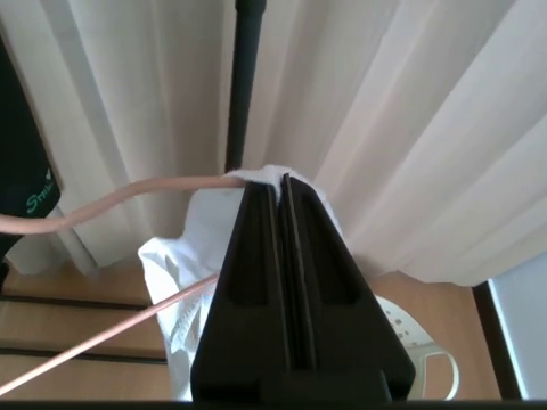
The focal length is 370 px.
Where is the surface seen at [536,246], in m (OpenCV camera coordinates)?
(0.698, 0.111, 1.007)

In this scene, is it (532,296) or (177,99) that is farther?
(532,296)

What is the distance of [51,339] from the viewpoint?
1.066 m

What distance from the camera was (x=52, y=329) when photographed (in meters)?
1.080

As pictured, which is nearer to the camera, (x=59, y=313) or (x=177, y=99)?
(x=177, y=99)

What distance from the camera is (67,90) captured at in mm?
575

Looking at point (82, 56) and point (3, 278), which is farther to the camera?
point (3, 278)

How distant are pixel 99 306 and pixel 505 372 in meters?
1.305

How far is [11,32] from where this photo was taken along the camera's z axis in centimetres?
46.8

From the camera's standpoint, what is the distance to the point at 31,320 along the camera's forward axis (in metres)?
1.080

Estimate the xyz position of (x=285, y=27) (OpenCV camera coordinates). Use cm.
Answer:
(1.7, -25.4, 52.4)

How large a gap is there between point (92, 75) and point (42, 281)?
885 mm

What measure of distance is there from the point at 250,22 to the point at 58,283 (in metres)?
1.197

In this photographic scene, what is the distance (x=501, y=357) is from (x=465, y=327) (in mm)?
160

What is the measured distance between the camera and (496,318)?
3.986 ft

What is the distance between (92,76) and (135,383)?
902 millimetres

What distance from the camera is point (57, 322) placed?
109.4 cm

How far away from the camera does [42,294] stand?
112.8 cm

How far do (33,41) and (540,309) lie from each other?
1.320 m

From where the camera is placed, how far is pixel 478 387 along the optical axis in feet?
4.033

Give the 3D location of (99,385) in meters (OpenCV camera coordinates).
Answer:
(-0.512, 0.532, 1.039)
